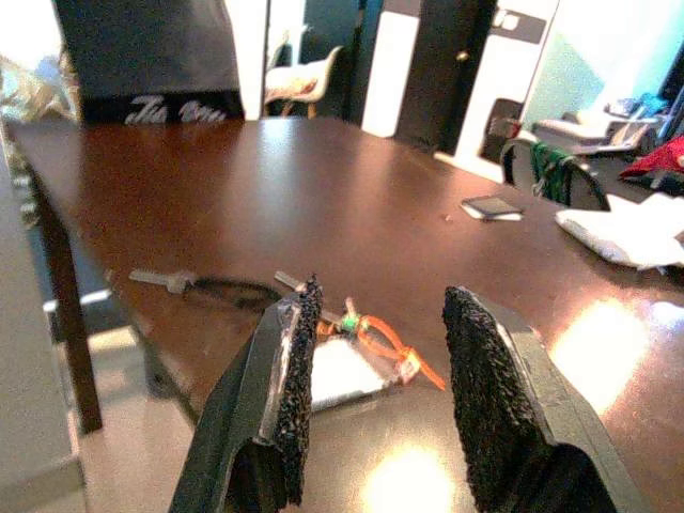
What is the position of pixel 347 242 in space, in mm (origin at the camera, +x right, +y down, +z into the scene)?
(8, -8, 499)

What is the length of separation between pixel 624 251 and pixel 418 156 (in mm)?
481

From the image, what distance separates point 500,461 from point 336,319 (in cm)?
27.6

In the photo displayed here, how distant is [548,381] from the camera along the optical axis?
7.8 cm

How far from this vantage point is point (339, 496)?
0.710ft

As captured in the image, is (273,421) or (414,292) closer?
(273,421)

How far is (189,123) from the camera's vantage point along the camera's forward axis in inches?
35.82

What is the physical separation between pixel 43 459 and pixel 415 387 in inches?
33.86

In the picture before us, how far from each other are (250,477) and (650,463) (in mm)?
297

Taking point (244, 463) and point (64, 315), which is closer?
point (244, 463)

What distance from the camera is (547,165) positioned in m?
1.074

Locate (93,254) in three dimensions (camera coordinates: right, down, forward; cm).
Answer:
(-22.7, 0.6, 39.9)

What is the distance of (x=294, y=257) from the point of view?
17.58 inches

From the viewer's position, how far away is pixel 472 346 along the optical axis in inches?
3.66

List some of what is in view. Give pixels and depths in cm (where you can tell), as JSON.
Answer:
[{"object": "white card", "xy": [342, 376], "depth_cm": 29.3}, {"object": "keys", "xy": [180, 282], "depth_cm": 36.6}, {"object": "orange cord", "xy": [389, 342]}]

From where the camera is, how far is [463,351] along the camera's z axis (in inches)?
3.92

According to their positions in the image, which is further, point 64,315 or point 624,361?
point 64,315

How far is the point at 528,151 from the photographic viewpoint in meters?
1.165
